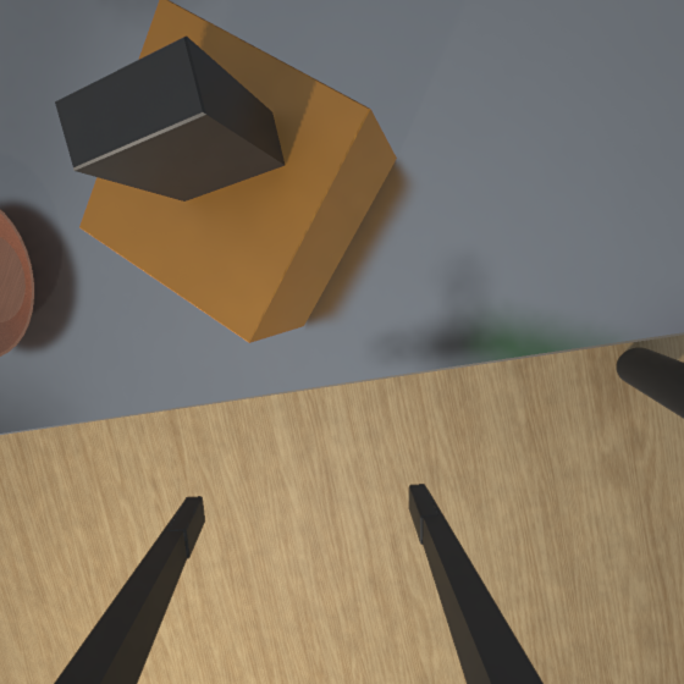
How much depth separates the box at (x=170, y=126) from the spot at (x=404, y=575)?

1047 mm.

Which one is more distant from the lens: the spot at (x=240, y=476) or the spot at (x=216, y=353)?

The spot at (x=240, y=476).

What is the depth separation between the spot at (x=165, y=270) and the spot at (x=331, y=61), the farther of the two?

43 mm.

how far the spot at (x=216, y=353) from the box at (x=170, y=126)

227 mm.

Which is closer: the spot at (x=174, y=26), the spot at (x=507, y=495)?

The spot at (x=174, y=26).

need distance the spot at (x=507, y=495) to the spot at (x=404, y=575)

393 mm.

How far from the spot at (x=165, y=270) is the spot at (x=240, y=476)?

1176 mm.

